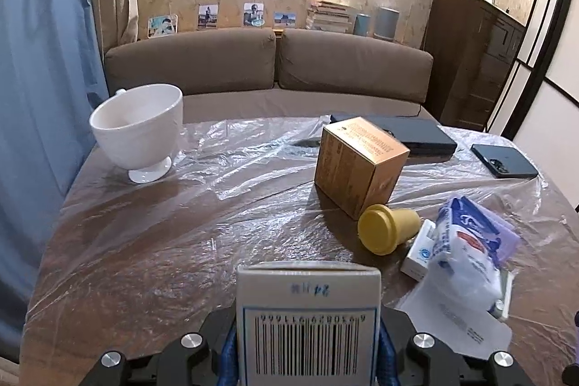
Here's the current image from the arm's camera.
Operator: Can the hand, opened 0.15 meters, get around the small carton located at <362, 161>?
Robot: Yes.
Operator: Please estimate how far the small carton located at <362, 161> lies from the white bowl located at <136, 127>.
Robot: I get 0.167 meters.
